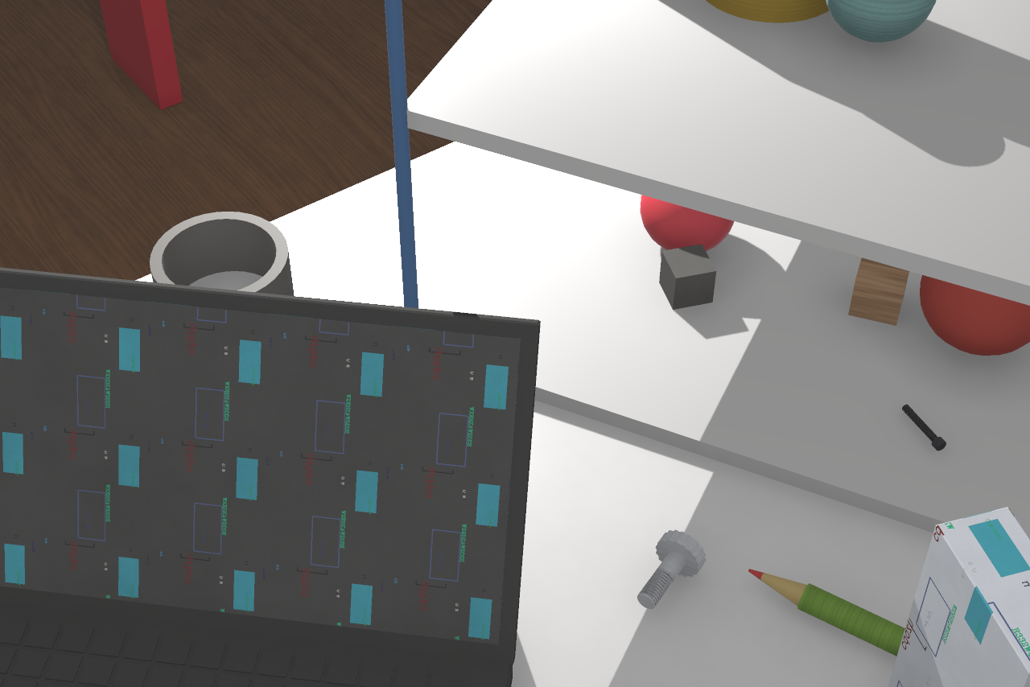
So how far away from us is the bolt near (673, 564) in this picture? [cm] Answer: 91.7 cm
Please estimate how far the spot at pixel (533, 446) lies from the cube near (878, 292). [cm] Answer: 25.3 cm
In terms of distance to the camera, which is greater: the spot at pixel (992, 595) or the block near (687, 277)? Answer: the block near (687, 277)
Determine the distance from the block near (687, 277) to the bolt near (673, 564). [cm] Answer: 22.5 cm
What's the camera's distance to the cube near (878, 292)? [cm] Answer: 105.5 cm
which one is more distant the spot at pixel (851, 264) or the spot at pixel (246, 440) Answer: the spot at pixel (851, 264)
